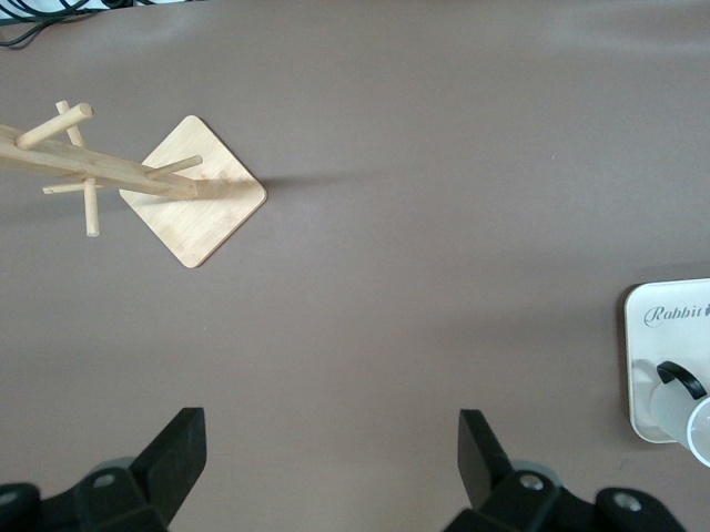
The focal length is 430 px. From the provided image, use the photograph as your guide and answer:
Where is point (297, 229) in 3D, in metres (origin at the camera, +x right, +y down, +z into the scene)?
(-0.086, -0.058, 0.609)

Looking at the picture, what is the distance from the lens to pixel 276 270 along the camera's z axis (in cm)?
61.6

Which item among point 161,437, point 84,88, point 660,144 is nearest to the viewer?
point 161,437

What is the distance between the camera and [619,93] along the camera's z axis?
56.2cm

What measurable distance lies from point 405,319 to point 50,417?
0.569 m

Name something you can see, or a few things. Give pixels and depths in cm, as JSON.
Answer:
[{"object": "tray", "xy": [652, 362], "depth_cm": 57.9}, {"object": "cup", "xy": [690, 409], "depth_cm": 50.6}]

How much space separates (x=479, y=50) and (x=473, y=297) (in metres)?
0.333

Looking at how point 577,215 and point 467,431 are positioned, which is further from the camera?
point 577,215

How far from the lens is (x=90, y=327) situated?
0.645 meters

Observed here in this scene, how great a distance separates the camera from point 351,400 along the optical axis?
0.621 meters

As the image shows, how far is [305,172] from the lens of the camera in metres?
0.602

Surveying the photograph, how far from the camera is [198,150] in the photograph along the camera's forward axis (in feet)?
1.985

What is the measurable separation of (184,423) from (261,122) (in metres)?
0.539

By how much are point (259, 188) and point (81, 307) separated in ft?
1.081

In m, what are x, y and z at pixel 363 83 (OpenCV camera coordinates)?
(0.007, -0.257, 0.587)

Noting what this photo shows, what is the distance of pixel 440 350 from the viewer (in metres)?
0.605

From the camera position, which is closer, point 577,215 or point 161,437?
point 161,437

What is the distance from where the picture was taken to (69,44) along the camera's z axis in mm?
616
